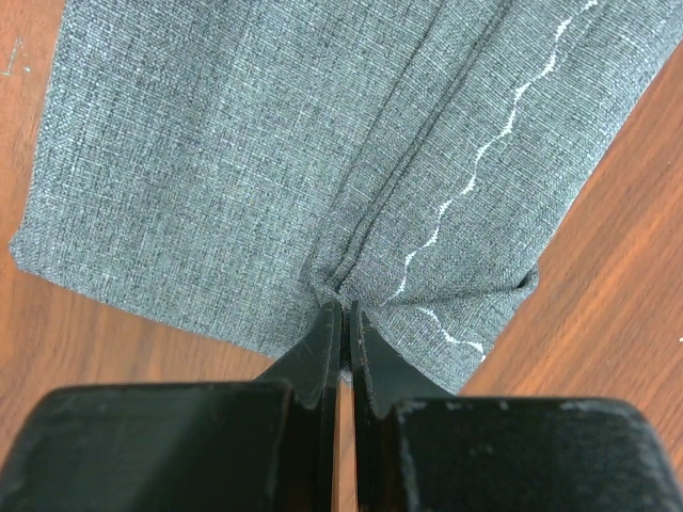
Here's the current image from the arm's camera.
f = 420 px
distance camera point (409, 102)
Answer:
approximately 14.8 cm
What is the true 3D distance from point (645, 394) to point (409, 102)?
Answer:
approximately 19.4 cm
Which is farther out, point (53, 97) or point (645, 394)?
Answer:
point (645, 394)
What is the direct line distance between point (49, 217) and point (53, 97)?
Answer:
approximately 3.8 cm
the depth at point (49, 217)?
Answer:
approximately 13.9 cm
How much distance lies between point (243, 203) and point (99, 33), point to point?
Answer:
approximately 6.6 cm
